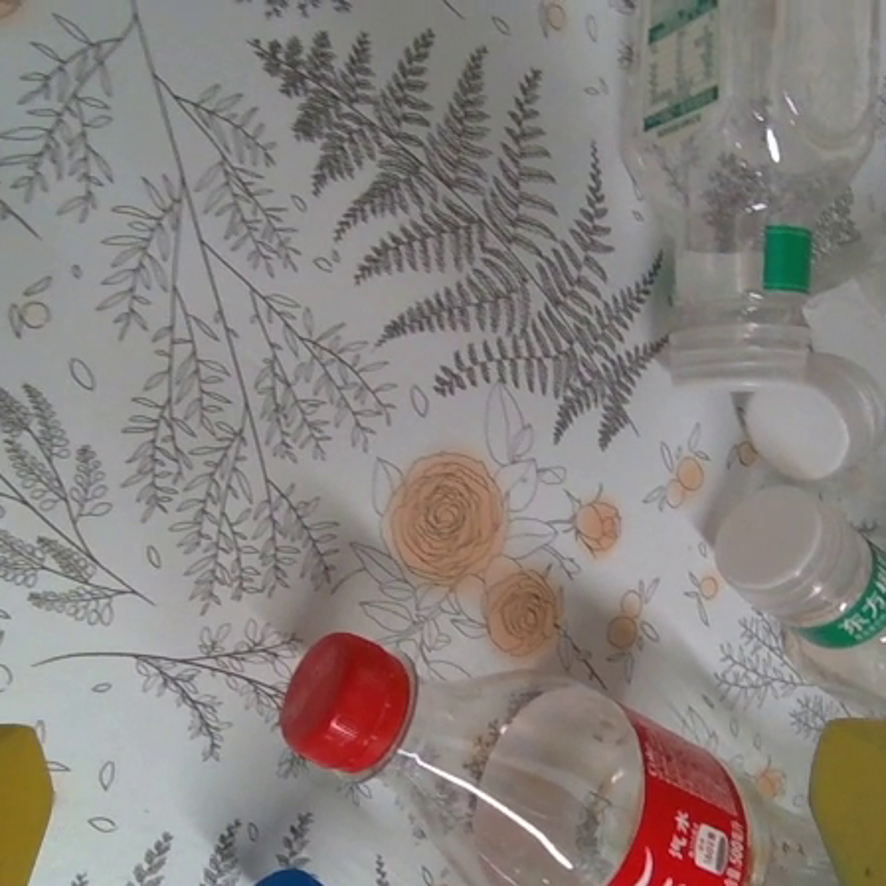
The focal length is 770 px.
- If the photo were flipped horizontally, which side would the white cap located at (813, 426) be on, right or left?
- left
- If someone looks at a mirrored copy of this photo, which side, left or right, should they search for the white cap located at (813, 426)?
- left
